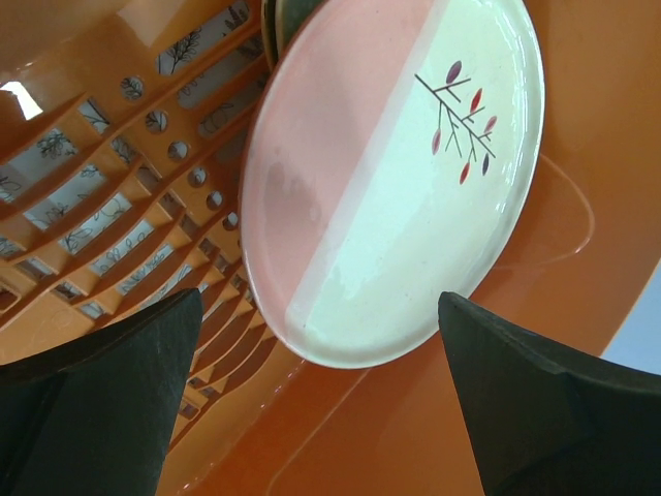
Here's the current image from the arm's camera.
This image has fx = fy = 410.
Is the plate at [394, 149] left or right of the robot hand?
A) left
B) right
=> B
After going 10 centimeters forward, am I still short of the plate at [394, 149]?
A) No
B) Yes
=> A
